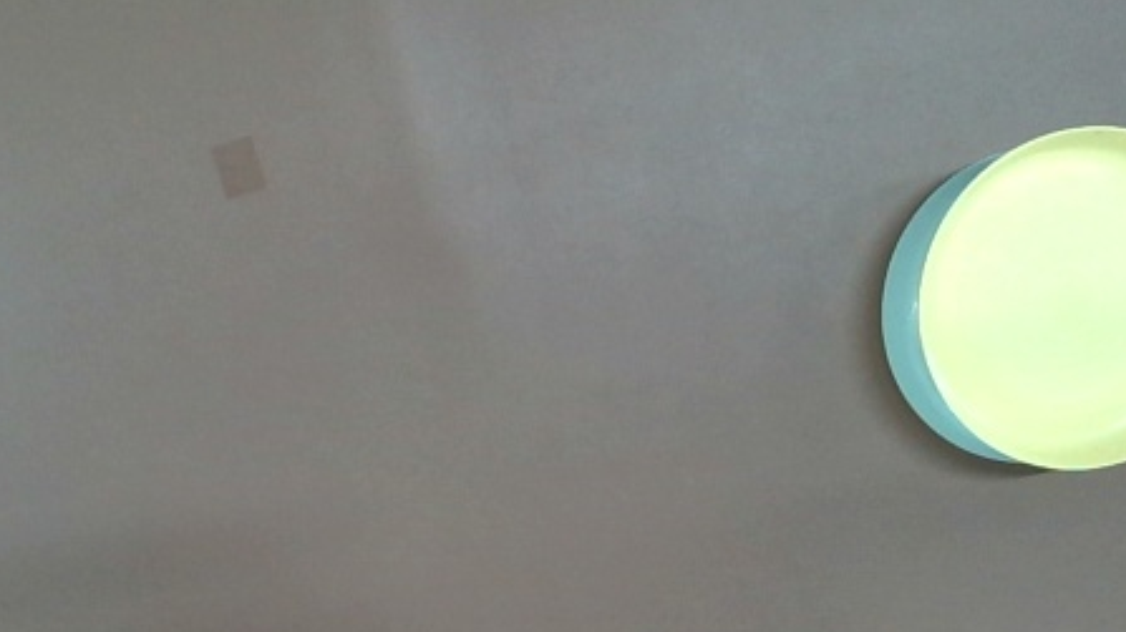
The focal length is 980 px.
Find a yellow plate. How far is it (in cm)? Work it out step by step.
Location: (1071, 273)
Edge pixels: (1069, 132), (1069, 467)
Apparent size = 467 - 132 = 335 px
Real size ≈ 18.4 cm
Distance = focal length · real size / apparent size = 980 · 18.4 / 335 = 53.8 cm
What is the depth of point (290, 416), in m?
0.561
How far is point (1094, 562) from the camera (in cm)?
58.0
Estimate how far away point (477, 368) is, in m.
0.560
